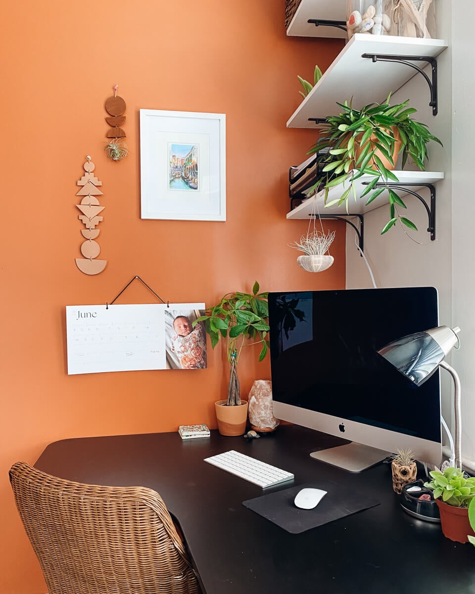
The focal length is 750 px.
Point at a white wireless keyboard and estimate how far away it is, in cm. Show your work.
Position in the image: (249, 469)
Edges: (205, 458), (291, 479)
Apparent size = √((291 - 205)² + (479 - 458)²) = 89 px
Real size ≈ 25.1 cm
Distance = focal length × real size / apparent size = 750 × 25.1 / 89 = 211.5 cm
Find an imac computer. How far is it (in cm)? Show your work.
Position in the image: (354, 371)
Edges: (302, 292), (437, 465)
Apparent size = √((437 - 302)² + (465 - 292)²) = 219 px
Real size ≈ 62.6 cm
Distance = focal length × real size / apparent size = 750 × 62.6 / 219 = 214.4 cm
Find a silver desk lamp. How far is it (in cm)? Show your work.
Position in the image: (425, 364)
Edges: (413, 334), (460, 469)
Apparent size = √((460 - 413)² + (469 - 334)²) = 143 px
Real size ≈ 34.0 cm
Distance = focal length × real size / apparent size = 750 × 34.0 / 143 = 178.3 cm
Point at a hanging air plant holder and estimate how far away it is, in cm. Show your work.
Position in the image: (115, 128)
Edges: (115, 85), (117, 160)
Apparent size = √((117 - 115)² + (160 - 85)²) = 75 px
Real size ≈ 25.4 cm
Distance = focal length × real size / apparent size = 750 × 25.4 / 75 = 254.0 cm
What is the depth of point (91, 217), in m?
2.518
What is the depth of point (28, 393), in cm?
248.6
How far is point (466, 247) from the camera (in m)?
1.973
